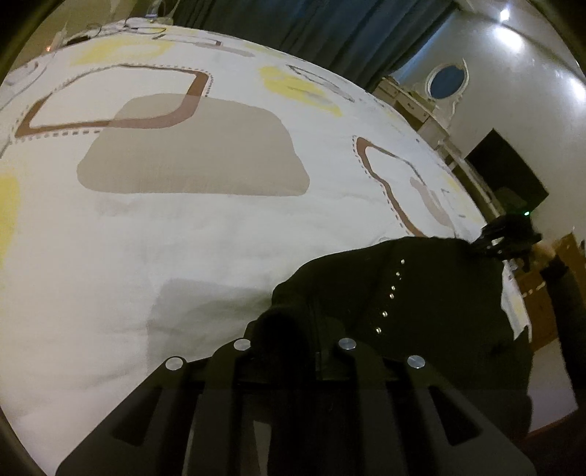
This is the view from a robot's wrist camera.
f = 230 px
Range to the point at [371, 257] (m)? Format: JSON
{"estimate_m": 0.170}
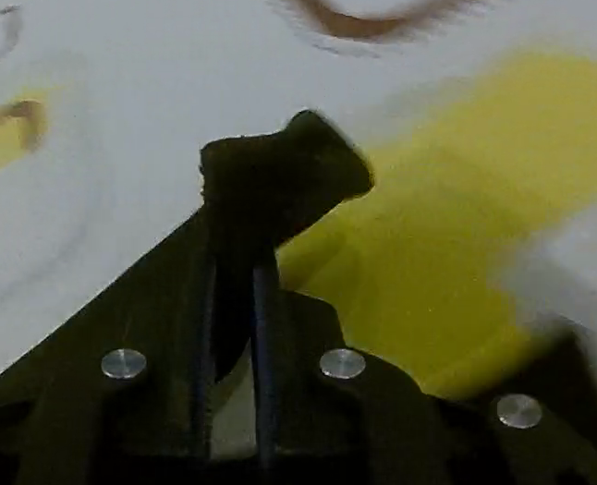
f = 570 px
Range to the point at [131, 136] (m)? Format: JSON
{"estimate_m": 0.352}
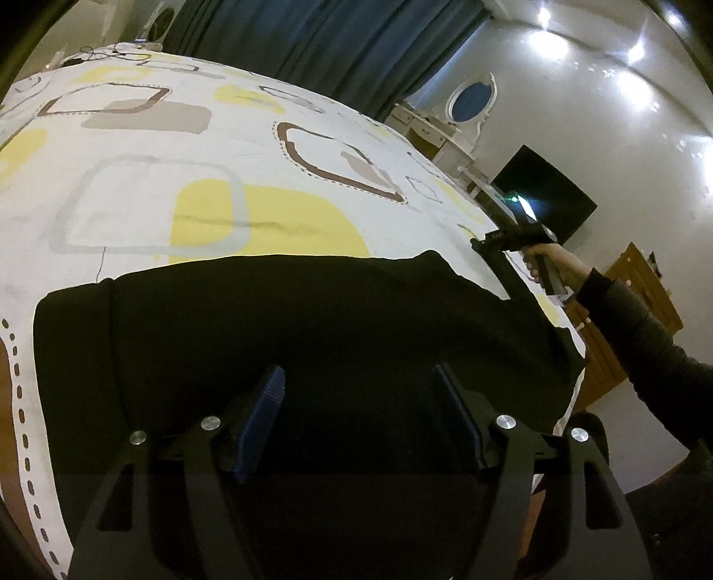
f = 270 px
Range to the point at [131, 367] (m)? Format: JSON
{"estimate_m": 0.080}
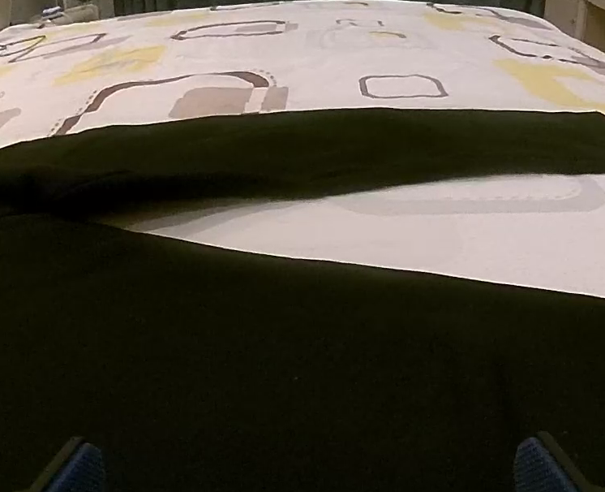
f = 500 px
Range to the point at [417, 105] (m)? Format: JSON
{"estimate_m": 0.552}
